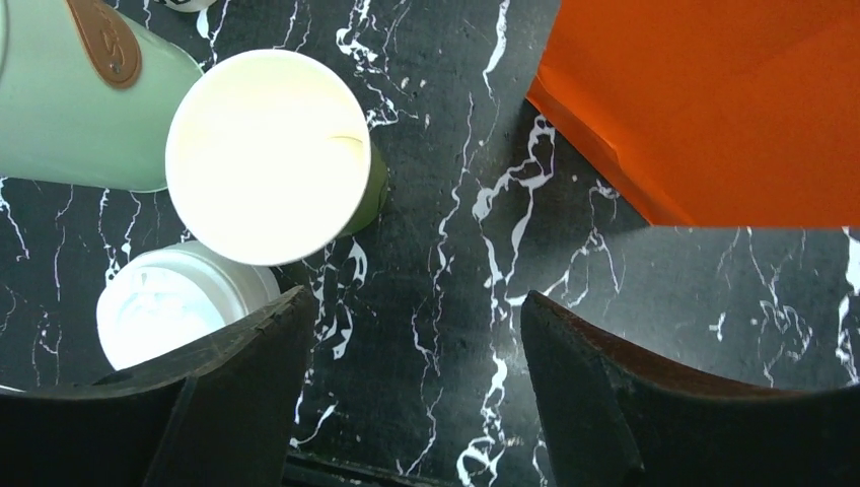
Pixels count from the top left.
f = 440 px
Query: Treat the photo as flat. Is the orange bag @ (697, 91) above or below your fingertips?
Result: Above.
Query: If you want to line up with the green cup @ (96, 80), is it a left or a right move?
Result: Left.
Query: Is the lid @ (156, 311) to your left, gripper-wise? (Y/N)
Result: Y.
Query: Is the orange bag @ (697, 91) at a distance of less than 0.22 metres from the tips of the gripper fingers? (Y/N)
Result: Y.
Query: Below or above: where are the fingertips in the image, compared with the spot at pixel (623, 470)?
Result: Above.
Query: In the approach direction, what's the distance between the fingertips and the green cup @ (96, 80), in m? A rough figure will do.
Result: Approx. 0.11 metres.
